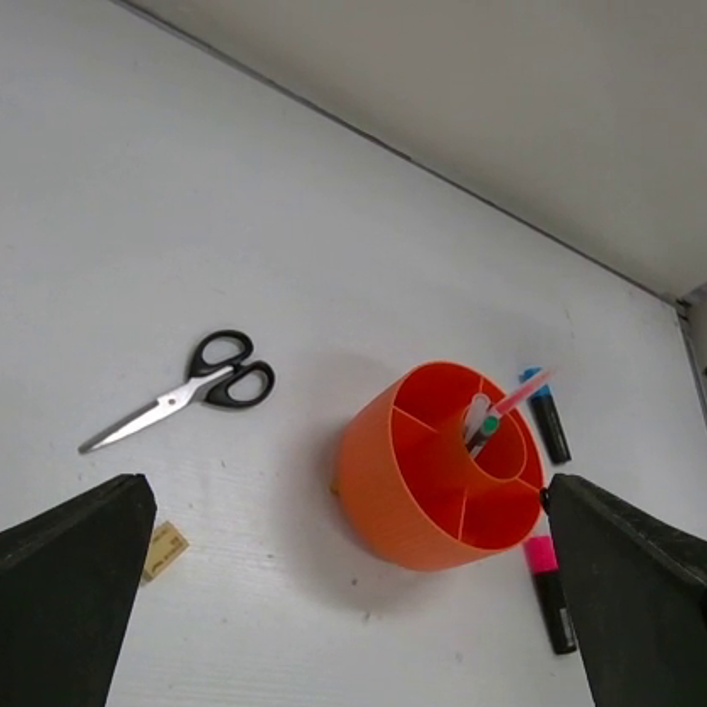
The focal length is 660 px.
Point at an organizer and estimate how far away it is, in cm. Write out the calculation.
Location: (394, 440)
Opposite edges: (360, 535), (518, 416)
Apparent size = √((518 − 360)² + (535 − 416)²) = 198 px
Actual size ≈ 14.4 cm
Distance = focal length × actual size / apparent size = 660 × 14.4 / 198 = 48.0 cm
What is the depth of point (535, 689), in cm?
55.2
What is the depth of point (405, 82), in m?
0.70
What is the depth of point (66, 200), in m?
0.49
